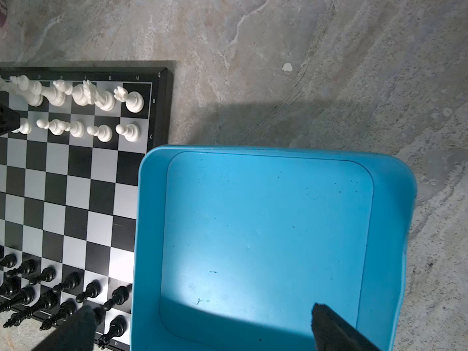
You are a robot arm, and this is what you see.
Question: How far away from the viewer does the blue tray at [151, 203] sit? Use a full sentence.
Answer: In this image, the depth of the blue tray at [151, 203] is roughly 0.197 meters.

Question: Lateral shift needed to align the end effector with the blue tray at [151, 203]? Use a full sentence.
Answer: Seen from the wrist camera, the blue tray at [151, 203] is offset from the fingertips by 0.043 meters to the left.

